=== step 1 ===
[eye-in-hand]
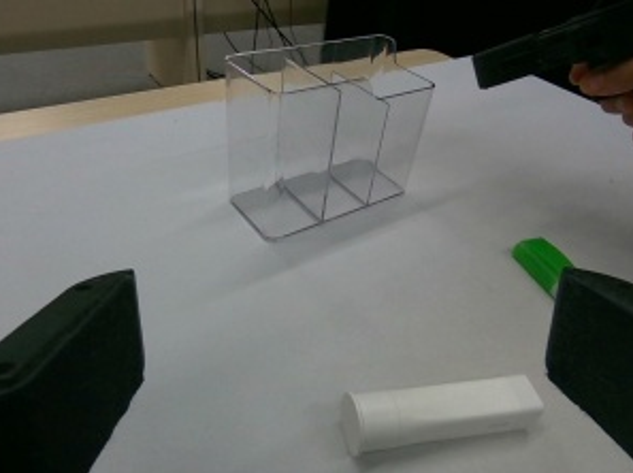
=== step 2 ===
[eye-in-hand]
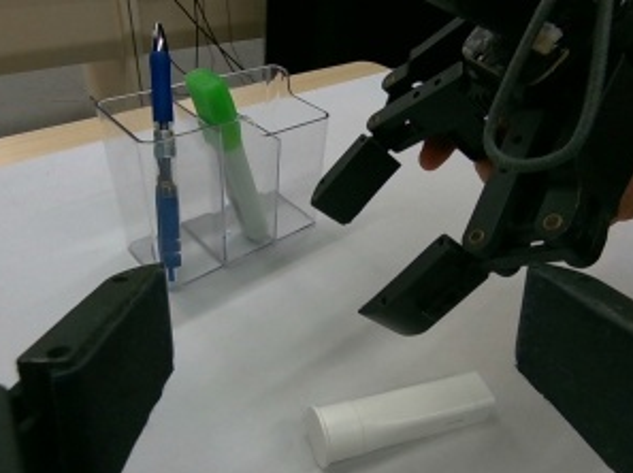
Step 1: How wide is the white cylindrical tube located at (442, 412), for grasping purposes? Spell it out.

Twenty-four millimetres

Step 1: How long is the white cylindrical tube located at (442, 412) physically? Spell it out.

Ninety millimetres

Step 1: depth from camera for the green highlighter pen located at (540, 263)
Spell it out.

Two hundred ninety-five millimetres

